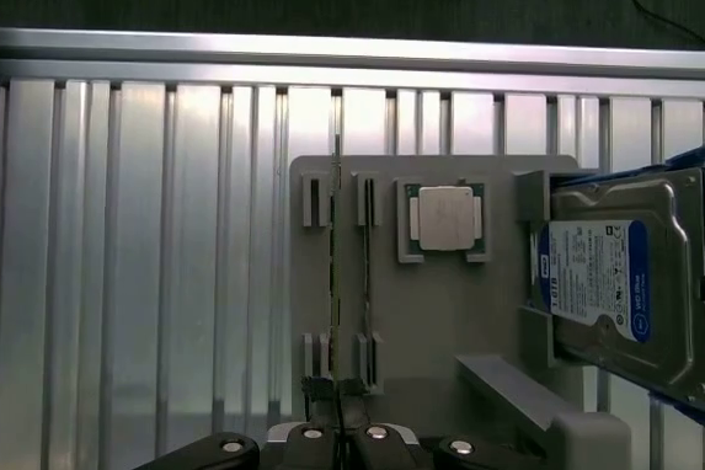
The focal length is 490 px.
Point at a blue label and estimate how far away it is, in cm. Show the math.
Location: (637, 234)
Opposite edges: (637, 221), (641, 341)
Size in the image = sqrt((641 - 637)**2 + (341 - 221)**2) = 120 px
Real size ~ 5.7 cm
Distance = focal length * real size / size in the image = 490 * 5.7 / 120 = 23.3 cm
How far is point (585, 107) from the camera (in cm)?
35.6
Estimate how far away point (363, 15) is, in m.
1.21
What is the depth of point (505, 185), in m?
0.34
